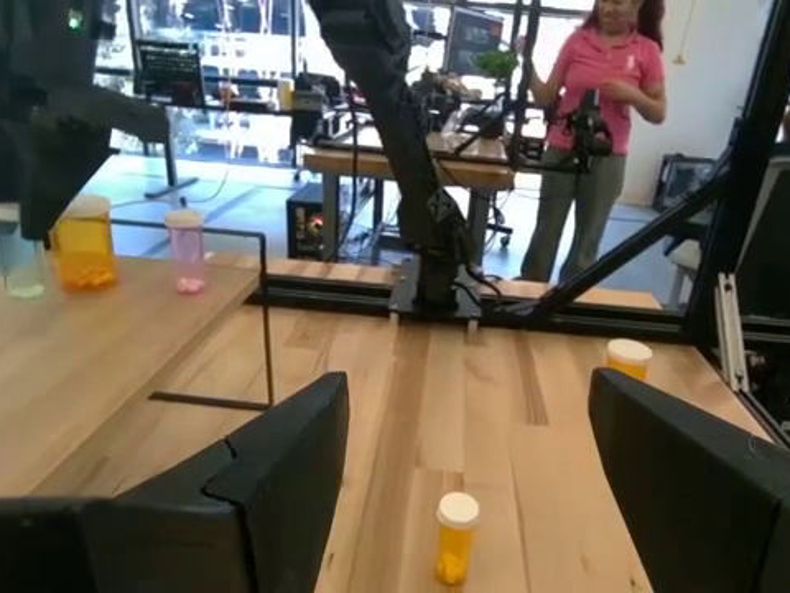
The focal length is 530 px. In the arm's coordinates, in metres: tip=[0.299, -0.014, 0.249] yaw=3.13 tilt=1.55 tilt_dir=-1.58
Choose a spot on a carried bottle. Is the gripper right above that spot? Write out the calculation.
Carried bottle: at (22, 252)
Where the gripper would land: below the picture
Offset right in the picture ≈ -0.267 m
Offset up in the picture ≈ 0.236 m
Picture right, in the arm's axes = (cos(yaw), sin(yaw)) = (cos(3.13), sin(3.13)) = (-1.000, 0.012)
Picture up, in the arm's axes = (-sin(yaw), cos(yaw)) = (-0.012, -1.000)
Move = offset right × picture right + offset up × picture up = -0.267 × (-1.000, 0.012) + 0.236 × (-0.012, -1.000) = (0.264, -0.239) m
Goal = tip + move = (0.299, -0.014) + (0.264, -0.239) = (0.563, -0.253) m
Length of the move = √(0.264² + (-0.239)²) = 0.356 m
Lined up (within 0.02 m)? 0.356 ≥ 0.02, so no
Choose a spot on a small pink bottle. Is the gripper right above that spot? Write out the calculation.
Small pink bottle: at (181, 219)
Where the gripper would land: below the picture
Offset right in the picture ≈ -0.188 m
Offset up in the picture ≈ 0.299 m
Picture right, in the arm's axes = (cos(yaw), sin(yaw)) = (cos(3.13), sin(3.13)) = (-1.000, 0.012)
Picture up, in the arm's axes = (-sin(yaw), cos(yaw)) = (-0.012, -1.000)
Move = offset right × picture right + offset up × picture up = -0.188 × (-1.000, 0.012) + 0.299 × (-0.012, -1.000) = (0.184, -0.301) m
Goal = tip + move = (0.299, -0.014) + (0.184, -0.301) = (0.483, -0.315) m
Length of the move = √(0.184² + (-0.301)²) = 0.353 m
Lined up (within 0.02 m)? 0.353 ≥ 0.02, so no
